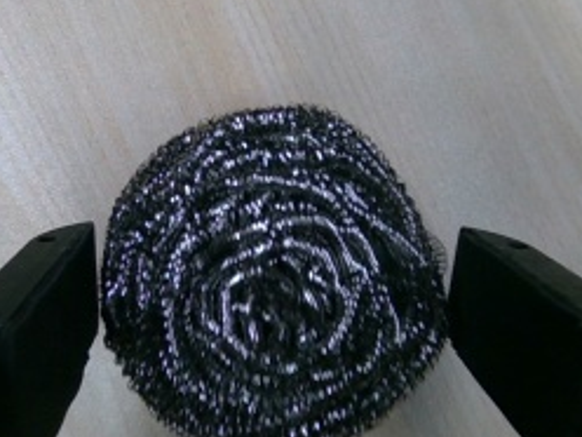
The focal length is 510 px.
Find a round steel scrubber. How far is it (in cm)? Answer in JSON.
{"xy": [273, 280], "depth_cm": 7.7}
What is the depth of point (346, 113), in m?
0.116
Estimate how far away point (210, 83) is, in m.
0.116
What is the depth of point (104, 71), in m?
0.117
